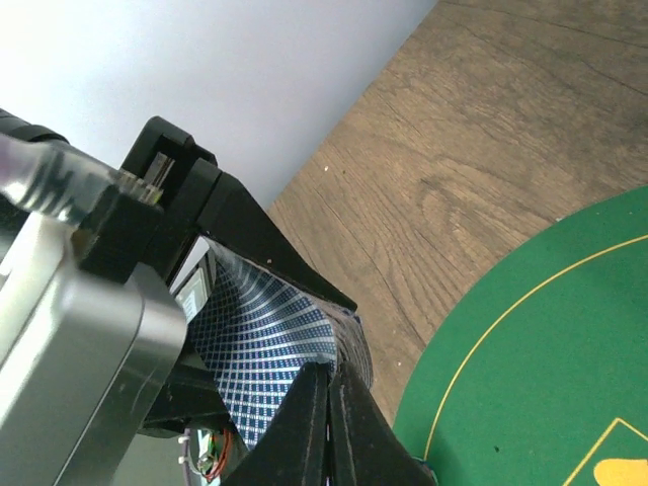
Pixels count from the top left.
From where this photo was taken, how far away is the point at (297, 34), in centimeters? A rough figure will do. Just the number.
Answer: 54
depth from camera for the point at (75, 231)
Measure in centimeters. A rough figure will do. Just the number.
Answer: 7
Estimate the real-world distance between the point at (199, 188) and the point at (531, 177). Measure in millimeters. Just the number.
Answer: 301
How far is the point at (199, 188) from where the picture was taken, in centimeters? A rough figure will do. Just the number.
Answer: 13
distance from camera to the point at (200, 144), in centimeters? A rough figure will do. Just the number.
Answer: 60
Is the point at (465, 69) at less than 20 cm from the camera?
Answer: no
